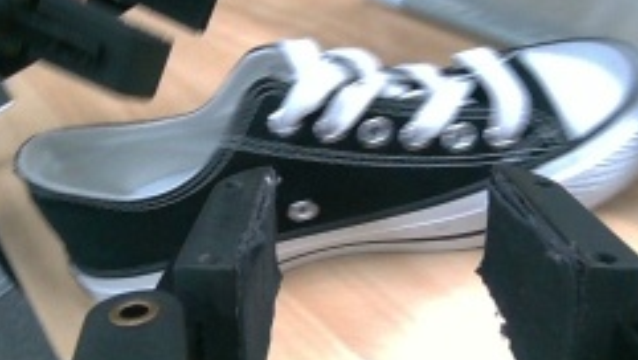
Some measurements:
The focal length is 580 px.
what's the gap in depth from the surface at (393, 99) to the surface at (419, 9)
about 0.149 m
what's the gap in depth from the surface at (504, 64) to the surface at (316, 11)
about 0.171 m
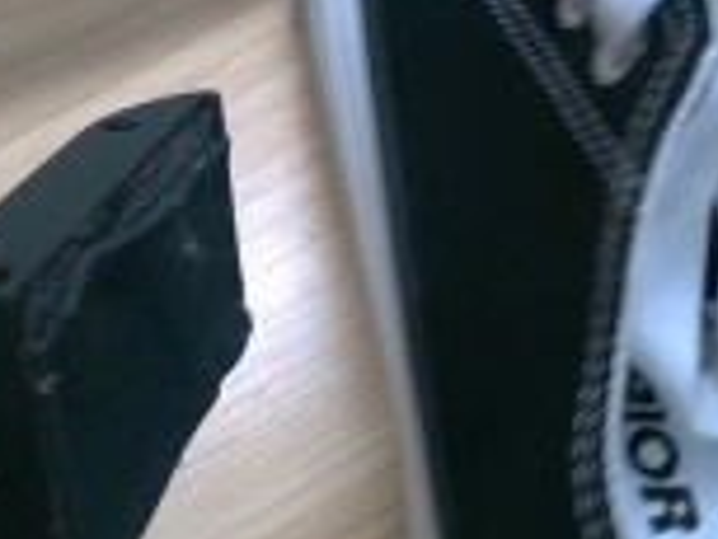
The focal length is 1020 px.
what's the gap in depth from the surface at (133, 517) to the surface at (269, 428)
about 0.085 m
what's the gap in depth from the surface at (147, 349) to the surface at (53, 105)
about 0.105 m
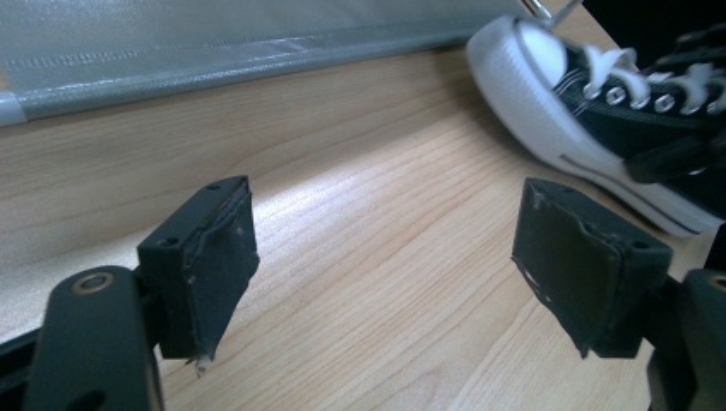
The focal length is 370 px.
what's the gap in depth from the surface at (274, 353) to the surface at (262, 31)
about 0.068 m
what's the gap in depth from the surface at (339, 298) to the surface at (721, 185)
about 0.080 m
